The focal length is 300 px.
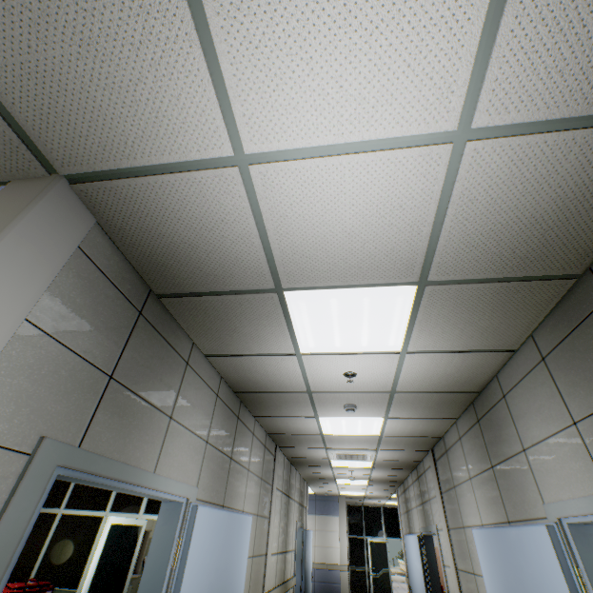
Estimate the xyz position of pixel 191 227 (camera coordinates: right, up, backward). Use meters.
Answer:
(-0.63, 0.42, -1.81)

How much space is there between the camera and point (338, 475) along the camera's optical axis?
8.70m

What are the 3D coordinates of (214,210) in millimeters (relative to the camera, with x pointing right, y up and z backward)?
(-462, 484, -1712)

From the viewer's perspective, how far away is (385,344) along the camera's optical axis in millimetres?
2771

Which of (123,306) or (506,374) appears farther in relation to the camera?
(506,374)

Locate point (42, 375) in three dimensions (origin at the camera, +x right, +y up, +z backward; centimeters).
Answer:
(-123, -38, -148)

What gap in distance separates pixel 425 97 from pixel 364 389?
3.11 metres

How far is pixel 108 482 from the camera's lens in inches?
73.2

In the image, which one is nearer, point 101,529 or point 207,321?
point 207,321

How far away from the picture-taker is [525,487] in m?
2.74

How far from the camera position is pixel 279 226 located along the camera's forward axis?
5.81ft

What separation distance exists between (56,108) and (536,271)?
2743mm

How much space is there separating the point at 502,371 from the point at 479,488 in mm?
1746

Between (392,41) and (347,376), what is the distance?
290 cm

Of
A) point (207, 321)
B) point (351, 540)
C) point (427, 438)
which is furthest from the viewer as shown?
point (351, 540)

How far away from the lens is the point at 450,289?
2132mm

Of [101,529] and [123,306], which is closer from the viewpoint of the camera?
[123,306]

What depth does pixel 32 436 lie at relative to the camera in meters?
1.43

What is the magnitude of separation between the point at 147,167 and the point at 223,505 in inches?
143

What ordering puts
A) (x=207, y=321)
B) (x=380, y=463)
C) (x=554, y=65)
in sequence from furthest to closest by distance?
(x=380, y=463) > (x=207, y=321) > (x=554, y=65)

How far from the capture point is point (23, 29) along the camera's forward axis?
1.11 meters

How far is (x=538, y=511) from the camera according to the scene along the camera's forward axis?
2.58 m

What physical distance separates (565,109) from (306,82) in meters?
1.05
